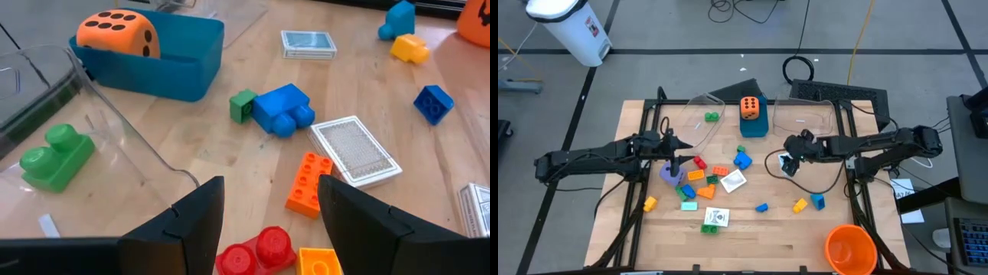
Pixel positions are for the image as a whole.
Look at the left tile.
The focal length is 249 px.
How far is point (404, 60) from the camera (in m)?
0.437
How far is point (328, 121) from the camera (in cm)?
30.7
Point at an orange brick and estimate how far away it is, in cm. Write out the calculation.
Pixel: (307, 181)
Opposite edges: (300, 213), (321, 155)
Span in pixels = sqrt((321 - 300)^2 + (213 - 155)^2) = 62 px
True span: about 6.7 cm
Distance from the camera = focal length * true span / span in pixels = 249 * 6.7 / 62 = 26.9 cm
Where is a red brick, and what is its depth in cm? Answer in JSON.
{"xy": [256, 250], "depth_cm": 19.7}
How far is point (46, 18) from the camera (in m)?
2.296
